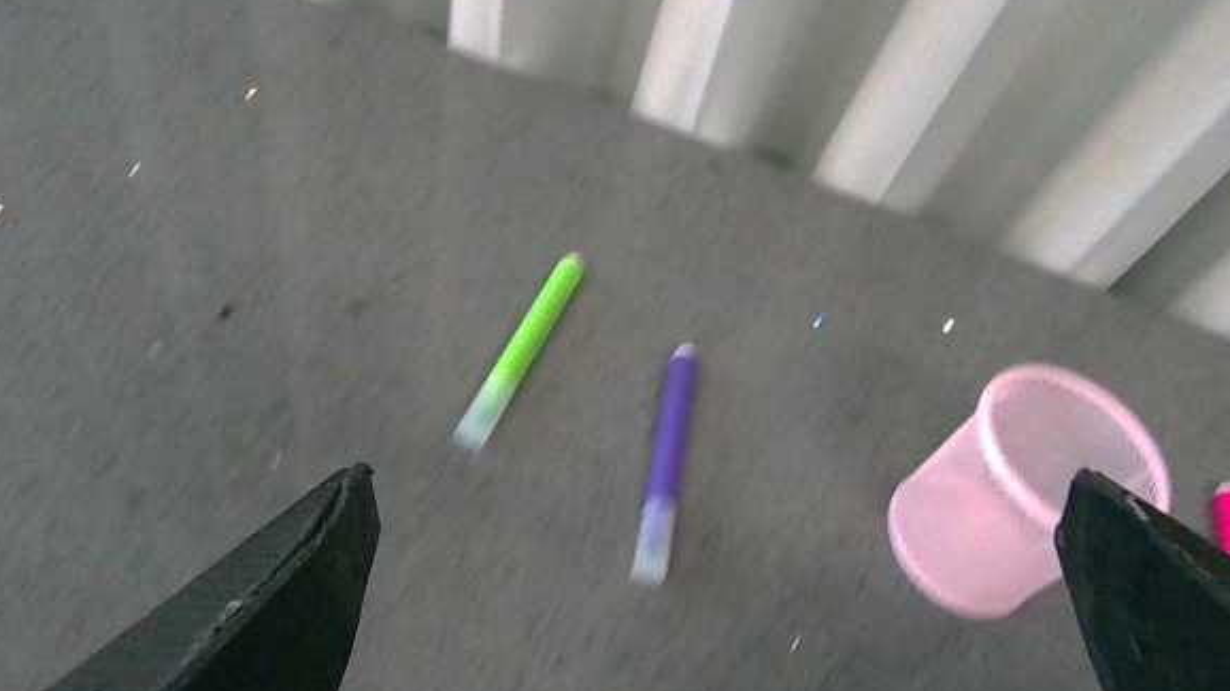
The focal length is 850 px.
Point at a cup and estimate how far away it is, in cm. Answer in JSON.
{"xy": [977, 513], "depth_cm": 37.0}
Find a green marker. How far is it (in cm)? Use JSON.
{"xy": [475, 428], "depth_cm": 40.9}
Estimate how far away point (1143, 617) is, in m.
0.086
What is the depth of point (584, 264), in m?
0.506
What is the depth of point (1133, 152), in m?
0.554
